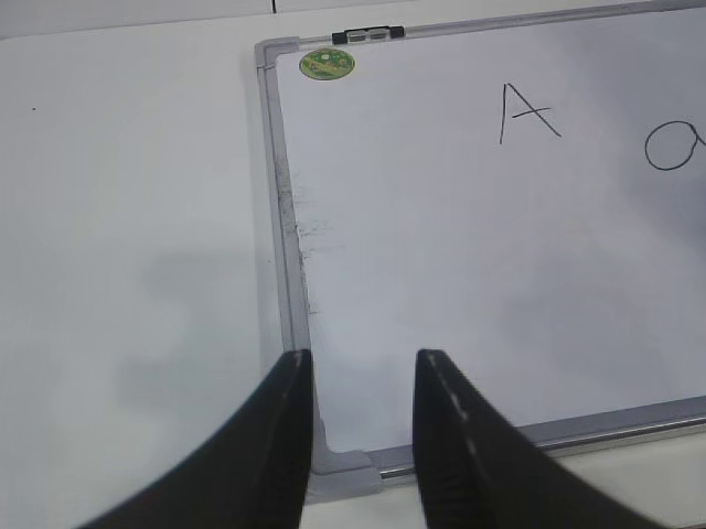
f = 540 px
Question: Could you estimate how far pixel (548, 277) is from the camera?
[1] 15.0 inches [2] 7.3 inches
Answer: [1]

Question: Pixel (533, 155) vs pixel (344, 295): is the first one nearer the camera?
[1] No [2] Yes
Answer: [1]

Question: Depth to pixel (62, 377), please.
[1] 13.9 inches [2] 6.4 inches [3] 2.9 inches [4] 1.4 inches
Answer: [1]

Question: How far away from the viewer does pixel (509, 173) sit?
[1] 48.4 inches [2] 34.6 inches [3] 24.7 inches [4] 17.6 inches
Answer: [4]

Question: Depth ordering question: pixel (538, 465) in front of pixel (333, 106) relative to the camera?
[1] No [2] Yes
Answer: [2]

